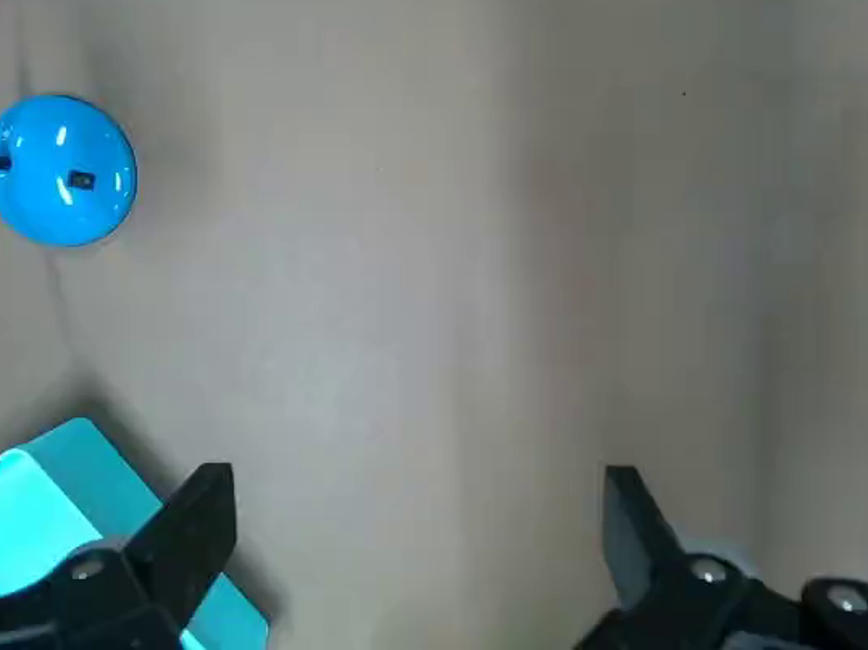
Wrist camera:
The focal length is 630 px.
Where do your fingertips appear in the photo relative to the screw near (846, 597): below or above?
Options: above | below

above

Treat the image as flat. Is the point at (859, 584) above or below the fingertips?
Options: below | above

below

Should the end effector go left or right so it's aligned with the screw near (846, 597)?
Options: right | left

right

